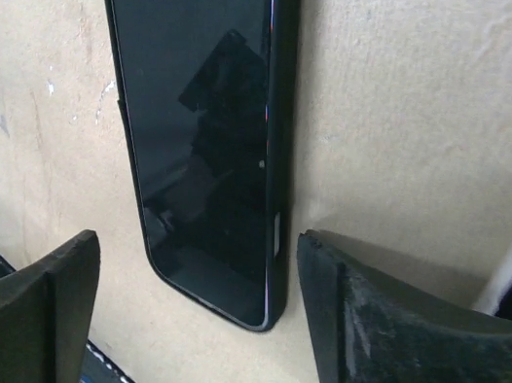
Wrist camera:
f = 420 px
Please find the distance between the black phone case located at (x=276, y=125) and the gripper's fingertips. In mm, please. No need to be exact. about 48 mm
